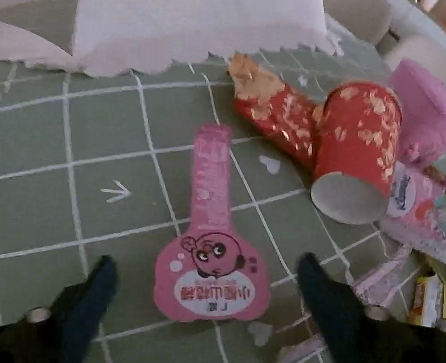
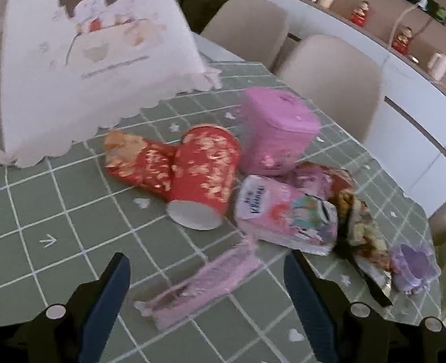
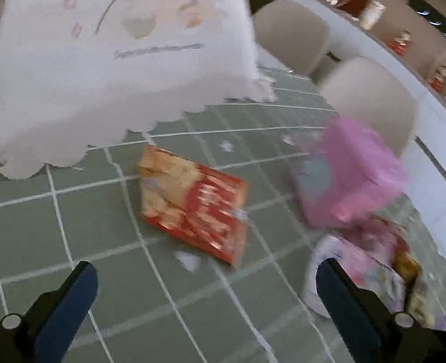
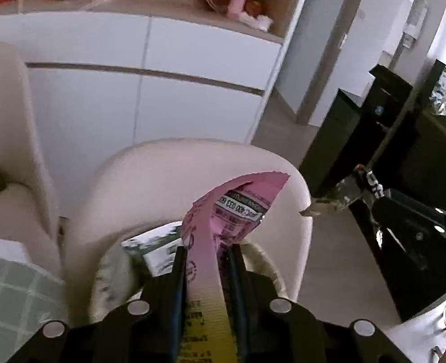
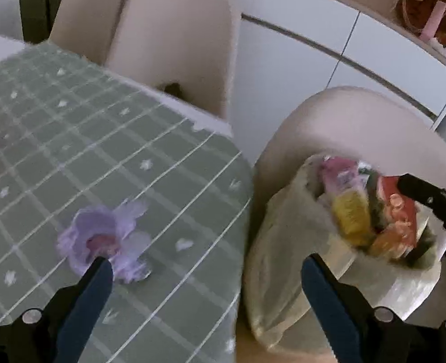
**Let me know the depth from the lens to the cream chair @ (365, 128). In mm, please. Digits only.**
363

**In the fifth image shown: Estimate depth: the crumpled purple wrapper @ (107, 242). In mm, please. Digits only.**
209

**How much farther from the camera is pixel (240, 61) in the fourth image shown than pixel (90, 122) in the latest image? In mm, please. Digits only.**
492

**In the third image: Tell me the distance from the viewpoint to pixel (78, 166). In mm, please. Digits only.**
188

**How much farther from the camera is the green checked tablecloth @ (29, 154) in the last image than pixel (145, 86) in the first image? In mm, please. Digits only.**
94

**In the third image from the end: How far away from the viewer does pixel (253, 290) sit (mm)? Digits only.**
191

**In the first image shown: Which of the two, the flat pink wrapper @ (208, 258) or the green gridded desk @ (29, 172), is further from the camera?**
green gridded desk

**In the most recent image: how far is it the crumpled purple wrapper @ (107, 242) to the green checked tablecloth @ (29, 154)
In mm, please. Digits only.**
187

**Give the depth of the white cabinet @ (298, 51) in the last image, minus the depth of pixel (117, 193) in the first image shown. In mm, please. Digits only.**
741

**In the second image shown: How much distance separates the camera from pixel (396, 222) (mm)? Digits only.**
391

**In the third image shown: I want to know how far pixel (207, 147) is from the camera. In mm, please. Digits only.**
270

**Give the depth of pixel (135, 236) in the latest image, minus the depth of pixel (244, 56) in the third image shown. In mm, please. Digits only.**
-155

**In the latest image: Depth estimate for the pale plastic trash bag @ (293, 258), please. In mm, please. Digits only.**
262

